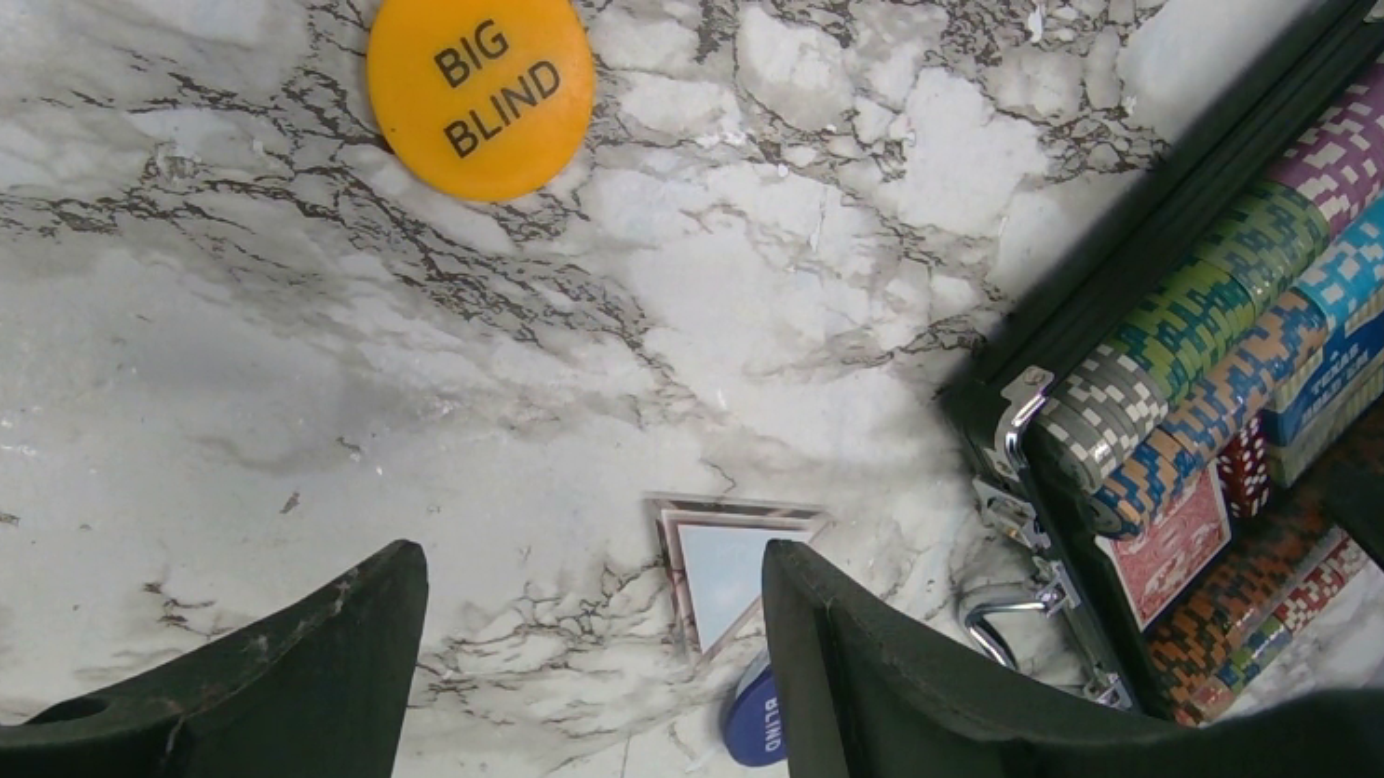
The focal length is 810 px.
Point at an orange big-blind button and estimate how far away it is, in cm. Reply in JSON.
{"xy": [479, 64], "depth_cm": 16.6}
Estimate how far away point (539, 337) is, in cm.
20.2
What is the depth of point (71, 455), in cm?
16.7
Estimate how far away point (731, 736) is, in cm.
29.1
